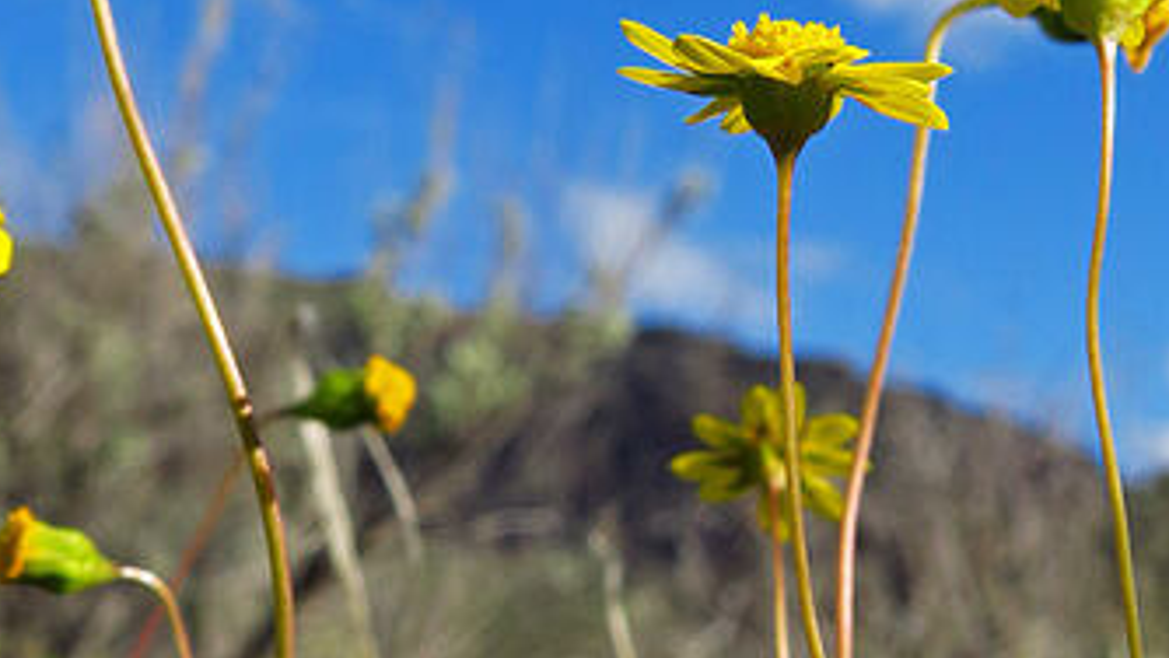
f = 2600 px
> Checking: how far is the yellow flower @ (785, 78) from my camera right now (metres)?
0.158 metres
